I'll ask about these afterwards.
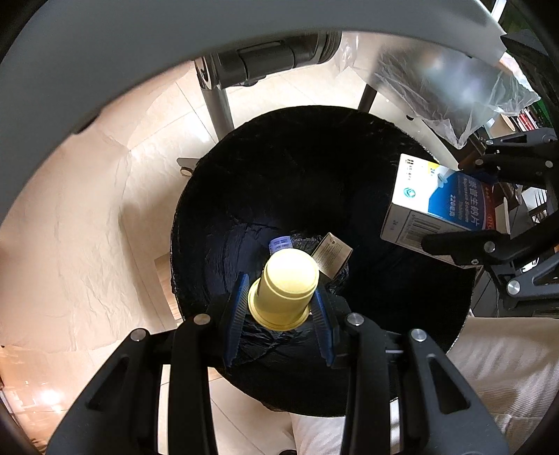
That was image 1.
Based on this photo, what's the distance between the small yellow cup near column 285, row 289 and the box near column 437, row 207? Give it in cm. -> Approx. 8.4 cm
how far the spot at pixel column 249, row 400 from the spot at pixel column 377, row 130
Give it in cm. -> Approx. 81.9 cm
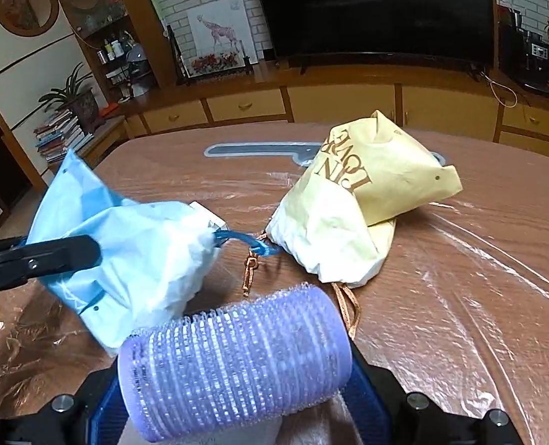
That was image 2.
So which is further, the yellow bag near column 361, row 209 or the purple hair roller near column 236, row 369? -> The yellow bag
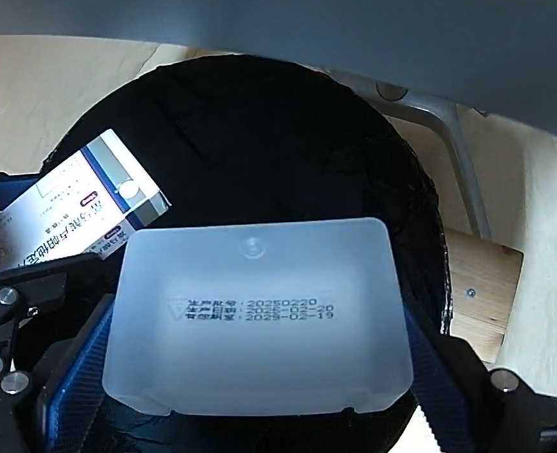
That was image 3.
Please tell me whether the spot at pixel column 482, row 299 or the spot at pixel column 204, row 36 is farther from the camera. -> The spot at pixel column 482, row 299
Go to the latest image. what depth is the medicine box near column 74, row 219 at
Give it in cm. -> Approx. 13.5 cm
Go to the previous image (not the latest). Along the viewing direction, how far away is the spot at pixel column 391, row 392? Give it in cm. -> Approx. 7.3 cm
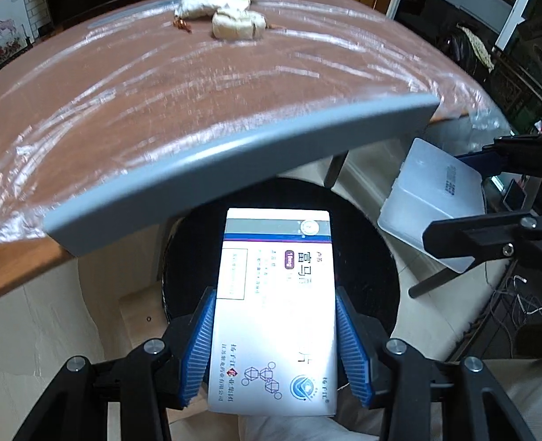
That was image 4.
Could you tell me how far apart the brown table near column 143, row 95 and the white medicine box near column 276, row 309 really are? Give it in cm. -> Approx. 17.7 cm
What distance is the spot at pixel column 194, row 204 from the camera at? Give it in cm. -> Approx. 15.1 cm
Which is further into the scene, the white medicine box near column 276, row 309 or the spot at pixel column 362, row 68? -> The spot at pixel column 362, row 68
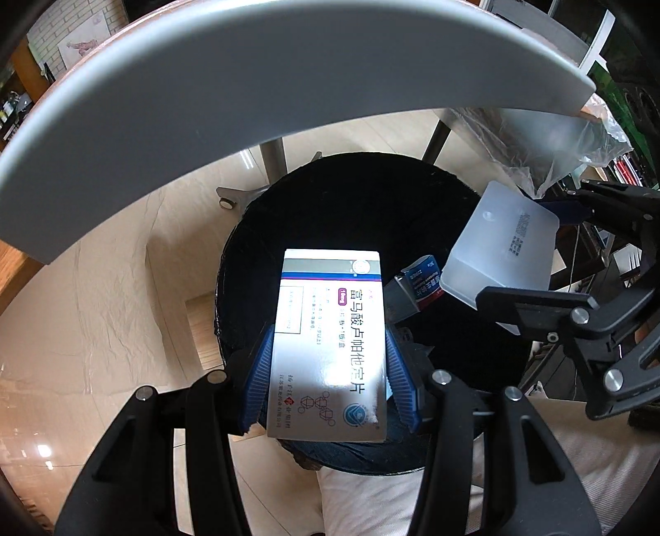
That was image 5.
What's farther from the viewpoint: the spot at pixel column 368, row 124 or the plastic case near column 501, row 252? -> The spot at pixel column 368, row 124
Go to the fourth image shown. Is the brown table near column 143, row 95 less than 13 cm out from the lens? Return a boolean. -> False
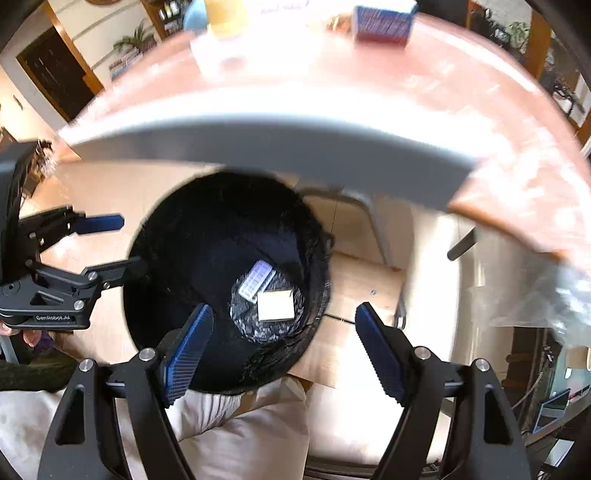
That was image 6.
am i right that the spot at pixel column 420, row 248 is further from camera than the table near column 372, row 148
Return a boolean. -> True
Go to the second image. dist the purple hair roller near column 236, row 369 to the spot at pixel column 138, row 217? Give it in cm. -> Approx. 10.3 cm
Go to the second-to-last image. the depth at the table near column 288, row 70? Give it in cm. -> Approx. 3.9 cm
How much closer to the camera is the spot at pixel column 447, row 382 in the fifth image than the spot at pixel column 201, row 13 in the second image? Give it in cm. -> 157.3 cm
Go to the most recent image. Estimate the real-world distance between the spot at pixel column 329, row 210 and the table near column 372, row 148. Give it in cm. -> Approx. 85.8 cm
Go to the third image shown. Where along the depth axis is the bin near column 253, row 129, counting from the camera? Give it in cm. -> Approx. 16.8 cm
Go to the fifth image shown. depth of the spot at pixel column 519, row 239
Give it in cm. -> Approx. 9.6 cm
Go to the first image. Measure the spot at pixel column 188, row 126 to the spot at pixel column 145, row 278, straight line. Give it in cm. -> Approx. 71.9 cm
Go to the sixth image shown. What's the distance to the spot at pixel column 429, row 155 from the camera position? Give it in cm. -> Approx. 6.2 cm
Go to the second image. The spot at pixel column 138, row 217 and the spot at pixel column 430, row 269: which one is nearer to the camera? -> The spot at pixel column 138, row 217
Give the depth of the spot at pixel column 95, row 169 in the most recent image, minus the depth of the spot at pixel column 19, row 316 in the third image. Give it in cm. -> 116.8 cm
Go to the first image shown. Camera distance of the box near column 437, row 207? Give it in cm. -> Approx. 8.5 cm
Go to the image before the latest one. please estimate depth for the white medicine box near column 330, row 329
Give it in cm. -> Approx. 10.0 cm
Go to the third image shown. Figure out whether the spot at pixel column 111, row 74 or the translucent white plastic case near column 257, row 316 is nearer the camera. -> The translucent white plastic case near column 257, row 316
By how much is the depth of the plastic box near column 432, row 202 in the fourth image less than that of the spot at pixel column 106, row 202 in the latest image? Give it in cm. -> 97.4 cm
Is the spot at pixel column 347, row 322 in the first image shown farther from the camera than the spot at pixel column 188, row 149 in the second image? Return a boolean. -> False
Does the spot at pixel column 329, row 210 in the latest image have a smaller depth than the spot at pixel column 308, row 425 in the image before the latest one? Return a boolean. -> False
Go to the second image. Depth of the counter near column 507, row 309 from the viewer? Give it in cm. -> Approx. 15.7 cm
